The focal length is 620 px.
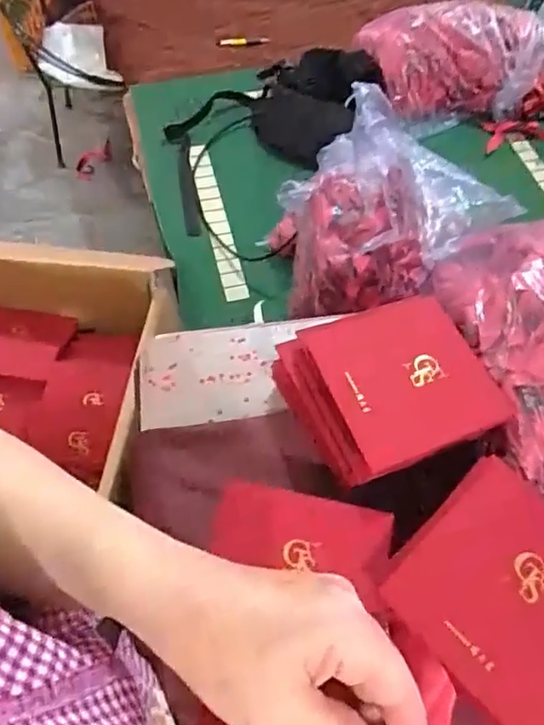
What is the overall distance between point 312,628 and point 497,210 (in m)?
0.547

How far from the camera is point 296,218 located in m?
1.022

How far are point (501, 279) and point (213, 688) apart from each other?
1.539 ft

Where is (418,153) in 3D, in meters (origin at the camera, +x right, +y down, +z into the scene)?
(0.168, -0.239, 0.690)

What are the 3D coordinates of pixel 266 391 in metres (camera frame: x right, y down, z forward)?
(-0.005, 0.030, 0.643)

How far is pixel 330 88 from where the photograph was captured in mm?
1337

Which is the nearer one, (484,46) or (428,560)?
(428,560)

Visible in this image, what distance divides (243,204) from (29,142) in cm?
117.2

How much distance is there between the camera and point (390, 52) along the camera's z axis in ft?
4.067

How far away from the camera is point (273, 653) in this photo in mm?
253

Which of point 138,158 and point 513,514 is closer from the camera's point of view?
point 513,514

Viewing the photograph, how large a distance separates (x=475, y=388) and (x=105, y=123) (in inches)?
74.35

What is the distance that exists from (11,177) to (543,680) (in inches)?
71.67

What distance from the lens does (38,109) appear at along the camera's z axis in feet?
7.092

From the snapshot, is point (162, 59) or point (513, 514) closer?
point (513, 514)

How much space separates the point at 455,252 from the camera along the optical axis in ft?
2.215

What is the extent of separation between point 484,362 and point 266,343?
0.228m

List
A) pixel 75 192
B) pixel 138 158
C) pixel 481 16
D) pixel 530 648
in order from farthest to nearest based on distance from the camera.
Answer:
pixel 75 192 > pixel 138 158 > pixel 481 16 > pixel 530 648

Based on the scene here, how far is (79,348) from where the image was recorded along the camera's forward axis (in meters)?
0.923

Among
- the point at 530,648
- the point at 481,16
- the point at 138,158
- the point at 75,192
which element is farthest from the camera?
the point at 75,192

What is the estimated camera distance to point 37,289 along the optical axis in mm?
933

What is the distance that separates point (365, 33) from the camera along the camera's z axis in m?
1.277

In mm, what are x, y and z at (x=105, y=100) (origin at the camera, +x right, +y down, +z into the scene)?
(-544, -854, 1995)
